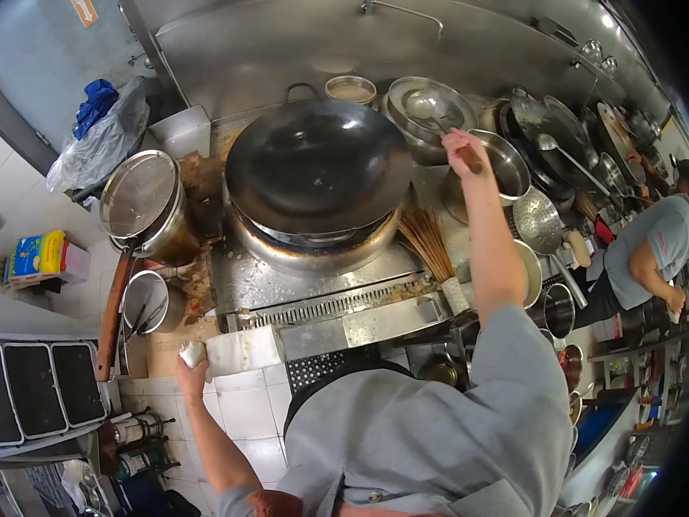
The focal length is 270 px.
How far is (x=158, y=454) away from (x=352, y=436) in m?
1.374

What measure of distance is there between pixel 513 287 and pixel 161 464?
164.0 centimetres

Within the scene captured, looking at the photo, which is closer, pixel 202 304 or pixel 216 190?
pixel 202 304

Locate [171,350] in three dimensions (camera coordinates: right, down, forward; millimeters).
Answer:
(-433, 237, 537)

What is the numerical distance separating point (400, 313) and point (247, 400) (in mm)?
993

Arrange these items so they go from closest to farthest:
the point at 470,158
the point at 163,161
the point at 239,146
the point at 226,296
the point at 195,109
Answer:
1. the point at 470,158
2. the point at 163,161
3. the point at 239,146
4. the point at 226,296
5. the point at 195,109

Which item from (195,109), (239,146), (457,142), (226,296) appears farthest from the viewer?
(195,109)

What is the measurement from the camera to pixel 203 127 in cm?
79.8

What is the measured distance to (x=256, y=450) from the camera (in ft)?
3.500

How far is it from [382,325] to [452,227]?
1.137 ft

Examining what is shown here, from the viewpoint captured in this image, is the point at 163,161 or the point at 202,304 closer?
the point at 163,161

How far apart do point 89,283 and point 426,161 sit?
2032mm

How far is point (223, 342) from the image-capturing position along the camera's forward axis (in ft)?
1.801

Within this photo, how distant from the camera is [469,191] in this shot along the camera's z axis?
405mm

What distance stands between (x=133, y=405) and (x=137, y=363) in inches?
38.79

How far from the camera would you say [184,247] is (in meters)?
0.625

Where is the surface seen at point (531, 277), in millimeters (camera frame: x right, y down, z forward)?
(535, 52, 608)

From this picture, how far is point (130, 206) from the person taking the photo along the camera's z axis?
47.5 centimetres

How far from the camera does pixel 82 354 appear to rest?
0.622m

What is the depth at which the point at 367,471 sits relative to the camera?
0.591 feet

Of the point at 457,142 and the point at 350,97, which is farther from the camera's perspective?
the point at 350,97

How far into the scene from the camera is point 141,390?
1.060 meters

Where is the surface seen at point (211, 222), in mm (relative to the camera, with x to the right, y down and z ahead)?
(-388, -108, 699)
